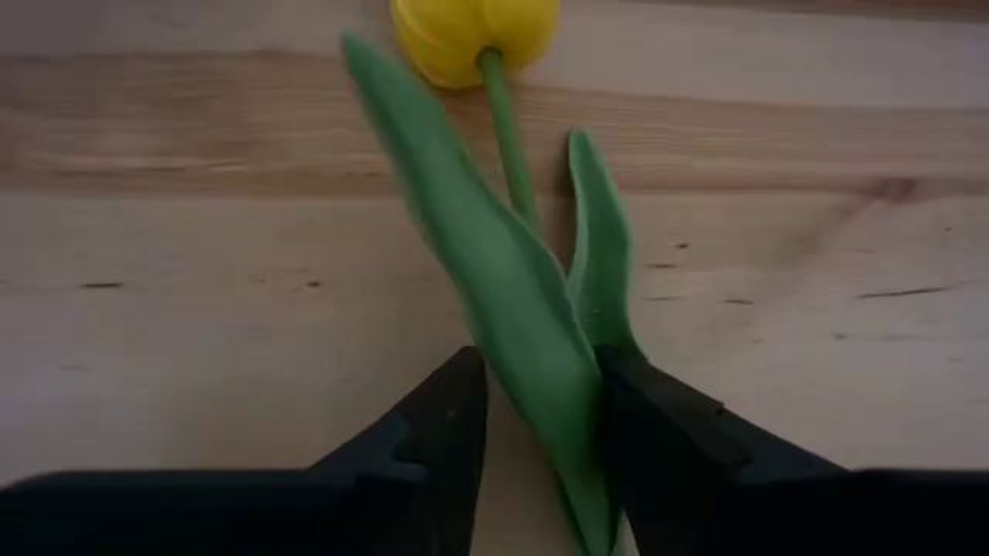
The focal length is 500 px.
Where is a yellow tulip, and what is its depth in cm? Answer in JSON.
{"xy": [448, 28], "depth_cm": 10.0}
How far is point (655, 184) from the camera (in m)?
0.123
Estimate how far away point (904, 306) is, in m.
0.130
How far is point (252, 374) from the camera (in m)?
0.103
